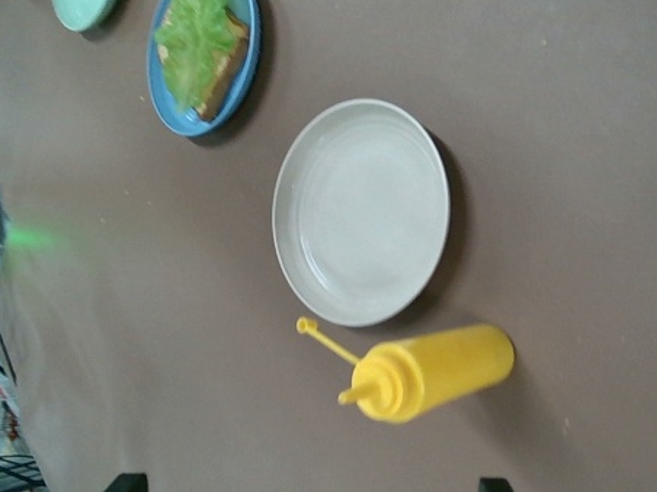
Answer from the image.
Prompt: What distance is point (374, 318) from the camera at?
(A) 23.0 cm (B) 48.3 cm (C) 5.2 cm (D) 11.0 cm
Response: B

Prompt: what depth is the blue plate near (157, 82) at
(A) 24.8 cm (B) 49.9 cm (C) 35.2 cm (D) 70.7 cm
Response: D

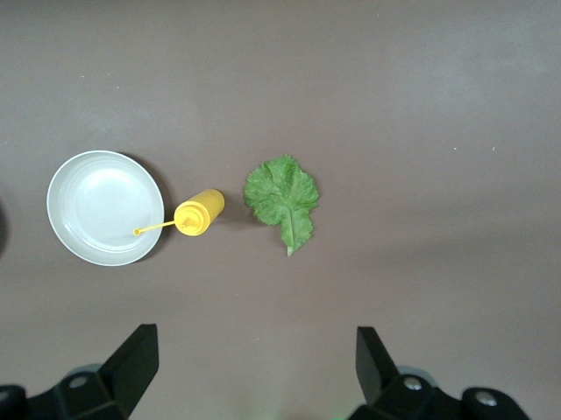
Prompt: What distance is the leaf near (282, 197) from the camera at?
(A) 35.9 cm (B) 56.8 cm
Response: B

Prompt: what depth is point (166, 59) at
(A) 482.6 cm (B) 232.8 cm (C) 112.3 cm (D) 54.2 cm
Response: D

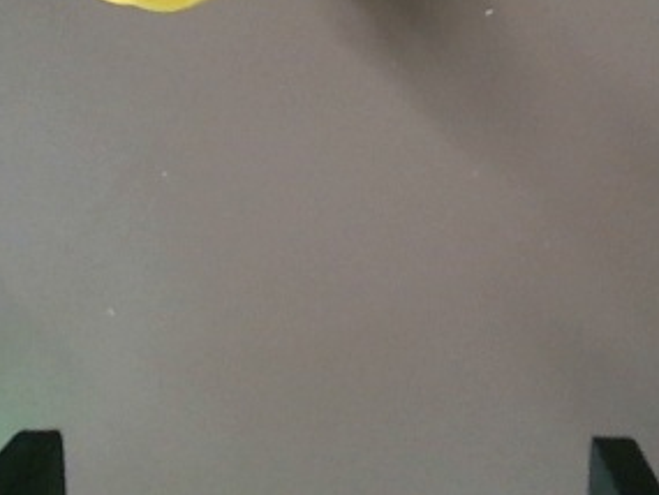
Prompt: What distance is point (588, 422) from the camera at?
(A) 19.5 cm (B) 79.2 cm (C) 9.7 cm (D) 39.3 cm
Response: D

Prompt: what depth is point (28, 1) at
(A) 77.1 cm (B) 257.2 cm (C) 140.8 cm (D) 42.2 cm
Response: D

